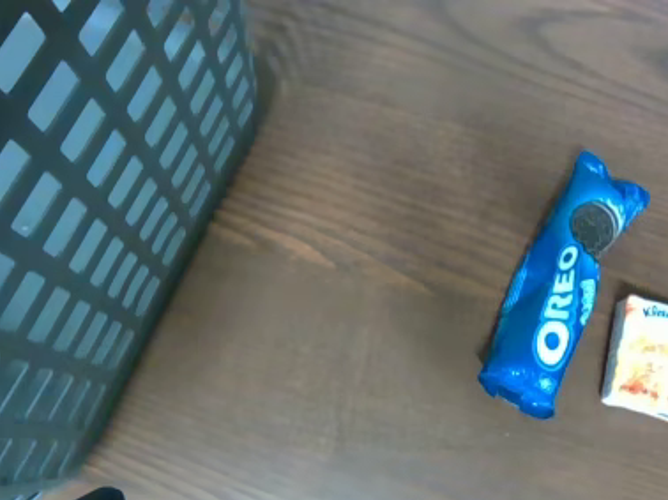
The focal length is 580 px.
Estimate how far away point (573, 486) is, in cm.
38.3
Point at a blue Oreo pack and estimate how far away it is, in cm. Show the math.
Pixel: (546, 306)
Edge pixels: (509, 400), (609, 177)
Apparent span = sqrt((609 - 509)^2 + (400 - 177)^2) = 244 px
True span ≈ 17.7 cm
Distance = focal length * true span / apparent span = 580 * 17.7 / 244 = 42.1 cm
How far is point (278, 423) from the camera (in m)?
0.394
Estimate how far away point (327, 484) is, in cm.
38.3
